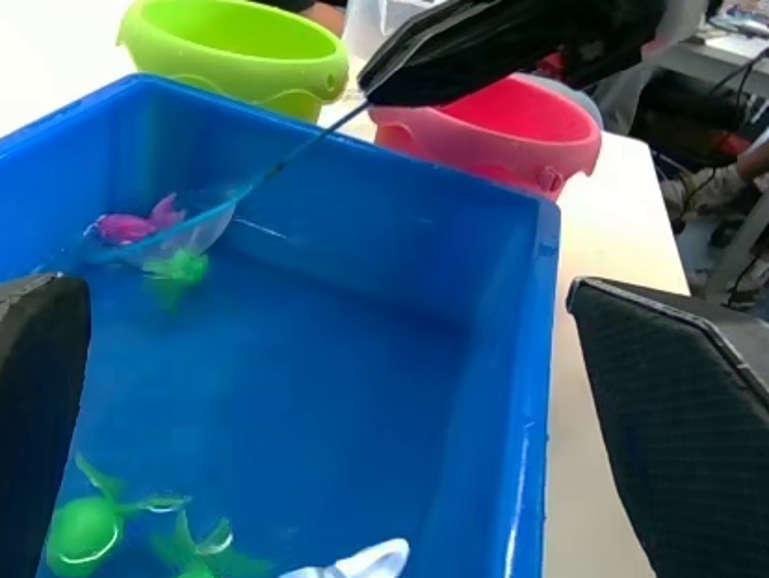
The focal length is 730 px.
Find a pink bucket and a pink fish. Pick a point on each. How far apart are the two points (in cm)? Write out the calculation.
Pink bucket: pixel (541, 147), depth ≈ 24.9 cm
Pink fish: pixel (116, 227), depth ≈ 31.0 cm
Gap in the image plane ≈ 16.1 cm
Depth gap = 31.0 - 24.9 = 6.1 cm
Straight-line distance = √(gap in the image plane² + depth gap²) = √(16.1² + 6.1²) = 17.2 cm
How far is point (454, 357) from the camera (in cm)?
29.8
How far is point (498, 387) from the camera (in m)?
0.20
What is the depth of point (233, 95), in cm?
31.1
